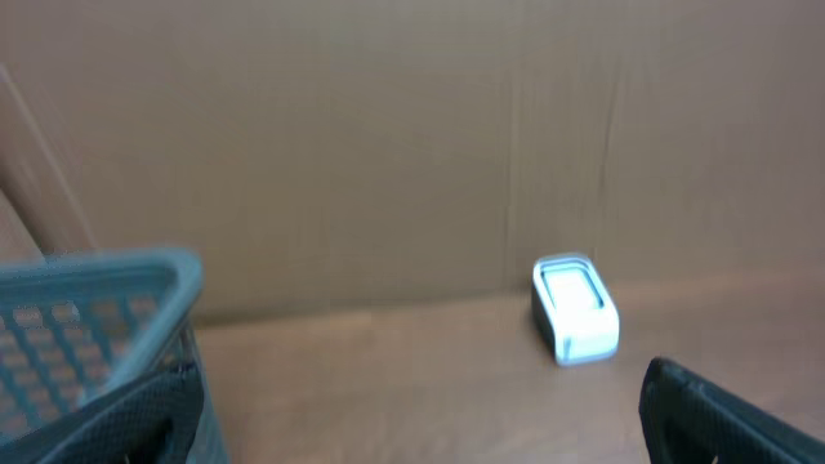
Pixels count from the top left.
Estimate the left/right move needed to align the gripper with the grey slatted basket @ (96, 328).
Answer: That's 30.1 cm left.
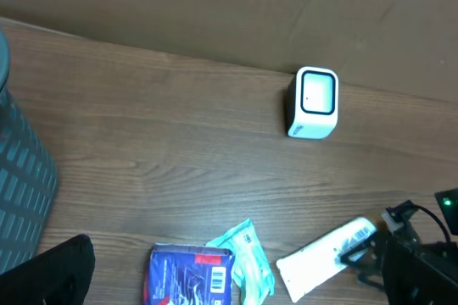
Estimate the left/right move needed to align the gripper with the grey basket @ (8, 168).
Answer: That's 23.5 cm left.
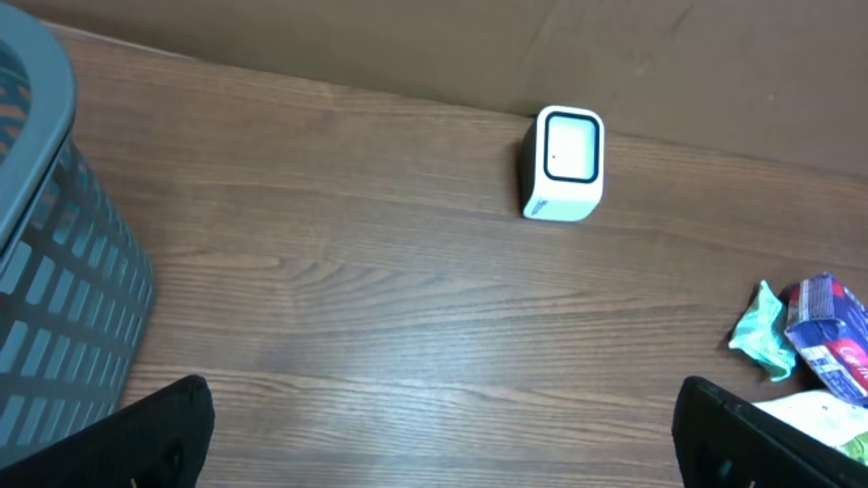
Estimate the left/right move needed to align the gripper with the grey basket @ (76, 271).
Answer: That's 23.6 cm left.
